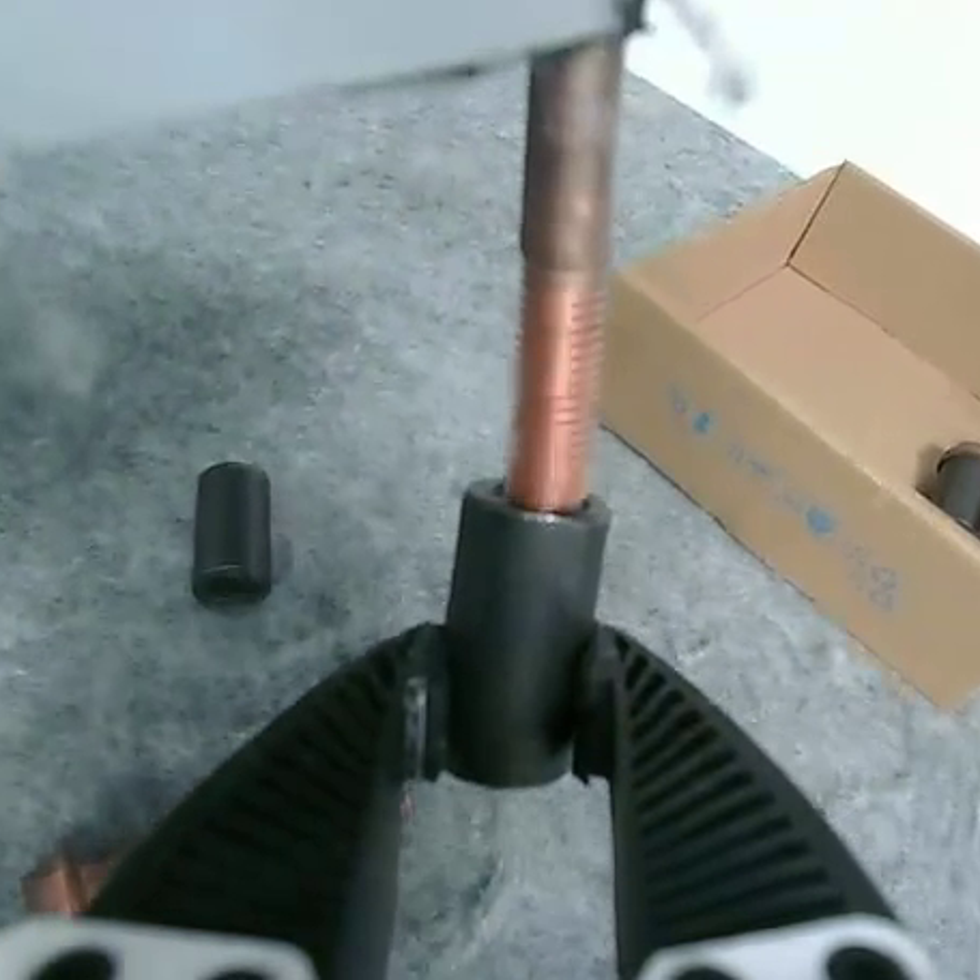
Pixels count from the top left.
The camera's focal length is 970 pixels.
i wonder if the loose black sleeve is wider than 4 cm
no
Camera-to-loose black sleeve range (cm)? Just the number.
23.4
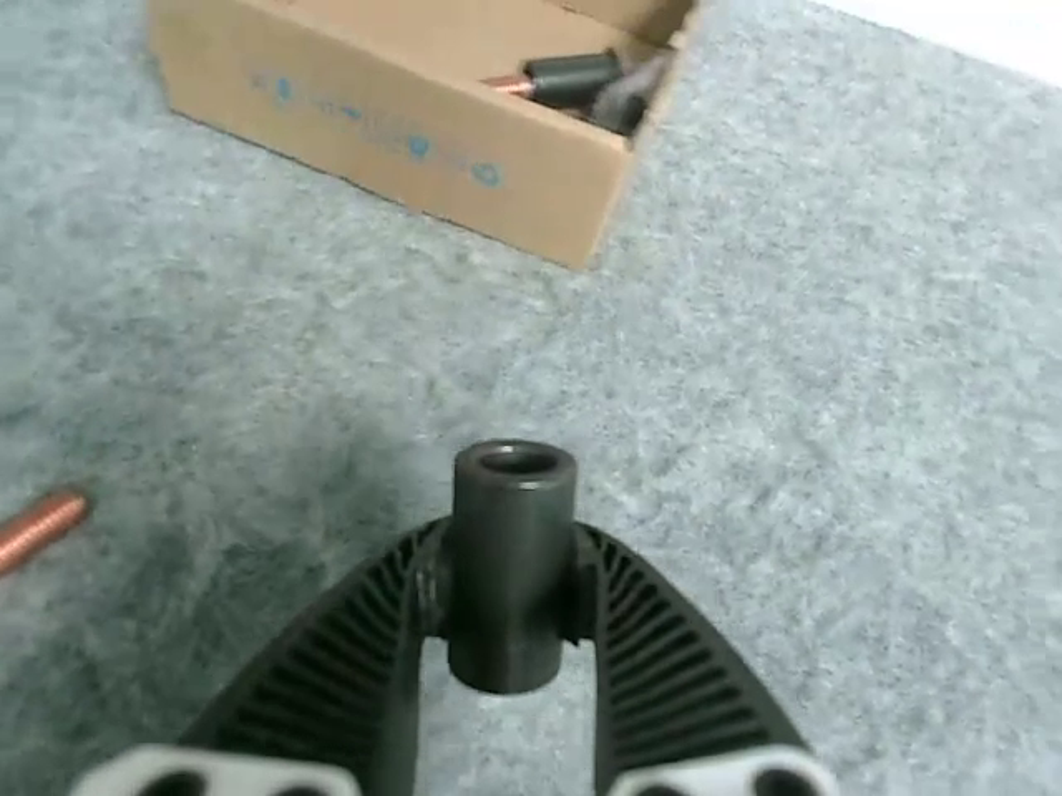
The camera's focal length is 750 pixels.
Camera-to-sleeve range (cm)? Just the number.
10.8
